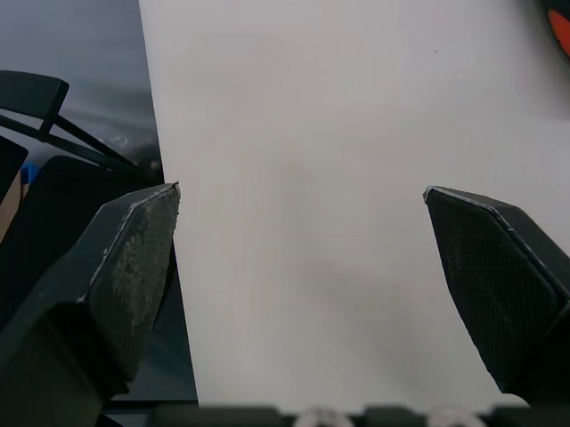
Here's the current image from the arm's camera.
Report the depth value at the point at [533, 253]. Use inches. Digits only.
2.4
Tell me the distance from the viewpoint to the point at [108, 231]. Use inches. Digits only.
2.5
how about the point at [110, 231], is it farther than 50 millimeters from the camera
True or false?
True.
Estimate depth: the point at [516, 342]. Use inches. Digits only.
2.5
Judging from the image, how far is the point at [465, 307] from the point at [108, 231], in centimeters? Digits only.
7.8
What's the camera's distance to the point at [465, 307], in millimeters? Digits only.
81
